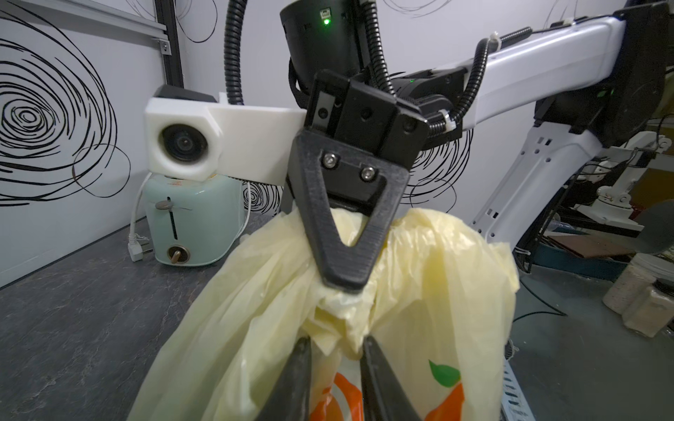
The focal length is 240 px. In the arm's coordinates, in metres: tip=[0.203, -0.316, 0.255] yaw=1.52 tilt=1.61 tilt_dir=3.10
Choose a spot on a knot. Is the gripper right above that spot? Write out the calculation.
Knot: at (337, 317)
Spot straight below the gripper: (335, 346)
Gap right in the image: about -0.002 m
Gap up in the image: about -0.005 m, after correcting for the viewing angle (in raw pixels, the point is above the landing spot)
Image right, in the arm's axes = (cos(yaw), sin(yaw)) = (cos(1.52), sin(1.52)) = (0.051, 0.999)
Image up, in the arm's axes = (-sin(yaw), cos(yaw)) = (-0.999, 0.051)
Move = gap right * image right + gap up * image up = -0.002 * (0.051, 0.999) + (-0.005) * (-0.999, 0.051) = (0.005, -0.002) m
Goal = tip + move = (0.203, -0.316) + (0.005, -0.002) = (0.208, -0.318) m
Distance to move = sqrt(0.005^2 + (-0.002)^2) = 0.005 m
Lined up (within 0.02 m)? 0.005 < 0.02, so yes
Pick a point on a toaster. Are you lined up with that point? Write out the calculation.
Toaster: at (190, 226)
Spot straight below the gripper: (335, 346)
Gap right in the image: about -0.248 m
Gap up in the image: about 0.318 m
Image right, in the arm's axes = (cos(yaw), sin(yaw)) = (cos(1.52), sin(1.52)) = (0.051, 0.999)
Image up, in the arm's axes = (-sin(yaw), cos(yaw)) = (-0.999, 0.051)
Move = gap right * image right + gap up * image up = -0.248 * (0.051, 0.999) + 0.318 * (-0.999, 0.051) = (-0.330, -0.232) m
Goal = tip + move = (0.203, -0.316) + (-0.330, -0.232) = (-0.127, -0.548) m
Distance to move = sqrt((-0.330)^2 + (-0.232)^2) = 0.403 m
Lined up (within 0.02 m)? 0.403 >= 0.02, so no
